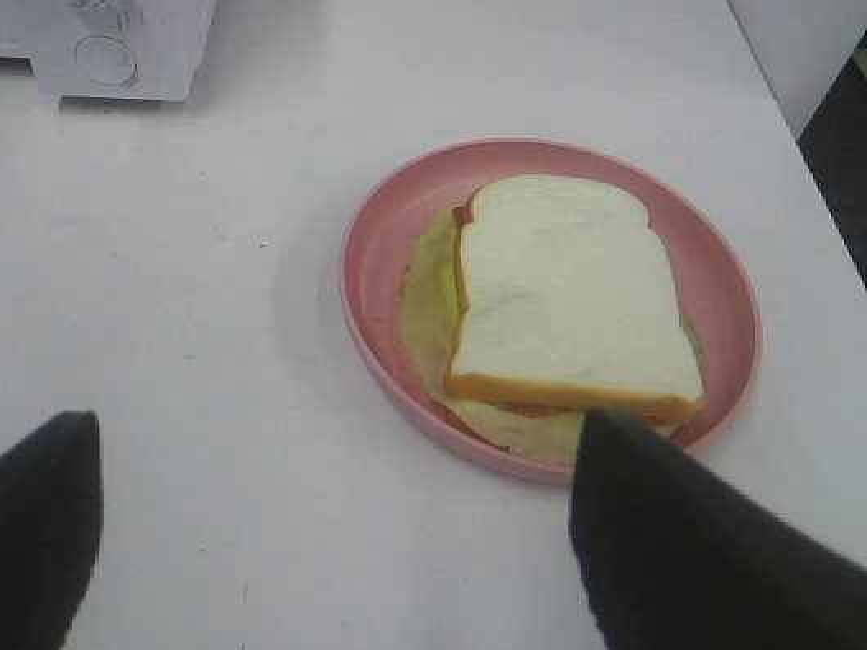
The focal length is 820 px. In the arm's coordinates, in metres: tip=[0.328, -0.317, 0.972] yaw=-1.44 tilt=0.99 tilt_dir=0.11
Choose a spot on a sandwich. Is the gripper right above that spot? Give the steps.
Sandwich: at (561, 313)
Where the gripper would land: below the picture
Gap right in the picture ≈ 0.112 m
Gap up in the picture ≈ 0.152 m
Picture right, in the arm's axes = (cos(yaw), sin(yaw)) = (cos(-1.44), sin(-1.44)) = (0.130, -0.991)
Picture up, in the arm's axes = (-sin(yaw), cos(yaw)) = (0.991, 0.130)
Move = gap right * picture right + gap up * picture up = 0.112 * (0.130, -0.991) + 0.152 * (0.991, 0.130) = (0.165, -0.091) m
Goal = tip + move = (0.328, -0.317) + (0.165, -0.091) = (0.493, -0.408) m
Length of the move = sqrt(0.165^2 + (-0.091)^2) = 0.188 m
Lined up (within 0.02 m)? 0.188 >= 0.02, so no
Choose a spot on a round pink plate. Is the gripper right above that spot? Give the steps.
Round pink plate: at (374, 262)
Where the gripper would land: below the picture
Gap right in the picture ≈ 0.033 m
Gap up in the picture ≈ 0.211 m
Picture right, in the arm's axes = (cos(yaw), sin(yaw)) = (cos(-1.44), sin(-1.44)) = (0.130, -0.991)
Picture up, in the arm's axes = (-sin(yaw), cos(yaw)) = (0.991, 0.130)
Move = gap right * picture right + gap up * picture up = 0.033 * (0.130, -0.991) + 0.211 * (0.991, 0.130) = (0.213, -0.005) m
Goal = tip + move = (0.328, -0.317) + (0.213, -0.005) = (0.541, -0.322) m
Length of the move = sqrt(0.213^2 + (-0.005)^2) = 0.213 m
Lined up (within 0.02 m)? 0.213 >= 0.02, so no
